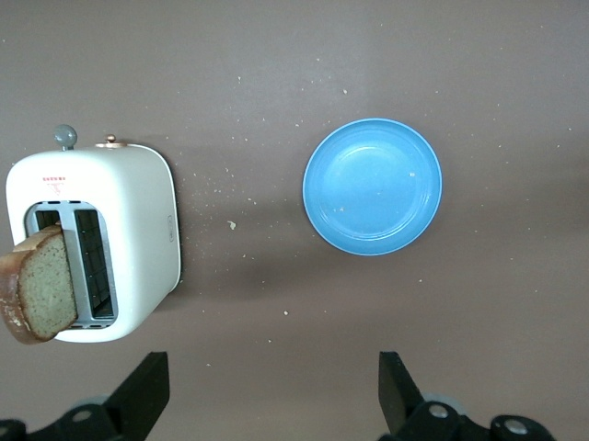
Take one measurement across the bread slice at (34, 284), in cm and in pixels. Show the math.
Real size ≈ 10.2 cm
Edge pixels: (26, 240), (44, 340)
Apparent size = √((44 - 26)² + (340 - 240)²) = 102 px
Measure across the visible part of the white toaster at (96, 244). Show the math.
Real size ≈ 21.7 cm
Edge pixels: (84, 149), (108, 340)
Apparent size = √((108 - 84)² + (340 - 149)²) = 193 px
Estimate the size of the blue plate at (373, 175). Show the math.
Real size ≈ 19.8 cm
Edge pixels: (303, 186), (441, 186)
Apparent size = 441 - 303 = 138 px
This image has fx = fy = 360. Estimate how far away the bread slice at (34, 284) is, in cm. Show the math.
Depth = focal length · real size / apparent size = 360 · 10.2 / 102 = 36.0 cm
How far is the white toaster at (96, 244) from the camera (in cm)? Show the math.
Depth = focal length · real size / apparent size = 360 · 21.7 / 193 = 40.5 cm
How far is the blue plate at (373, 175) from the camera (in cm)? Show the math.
Depth = focal length · real size / apparent size = 360 · 19.8 / 138 = 51.7 cm
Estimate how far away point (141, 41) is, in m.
0.48
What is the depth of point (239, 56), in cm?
48.8
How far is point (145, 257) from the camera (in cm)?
41.9
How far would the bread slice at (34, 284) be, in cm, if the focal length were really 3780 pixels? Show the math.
Depth = focal length · real size / apparent size = 3780 · 10.2 / 102 = 378.0 cm
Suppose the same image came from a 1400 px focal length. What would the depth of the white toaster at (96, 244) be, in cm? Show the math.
Depth = focal length · real size / apparent size = 1400 · 21.7 / 193 = 157.4 cm
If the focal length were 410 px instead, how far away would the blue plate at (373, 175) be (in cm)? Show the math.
Depth = focal length · real size / apparent size = 410 · 19.8 / 138 = 58.8 cm
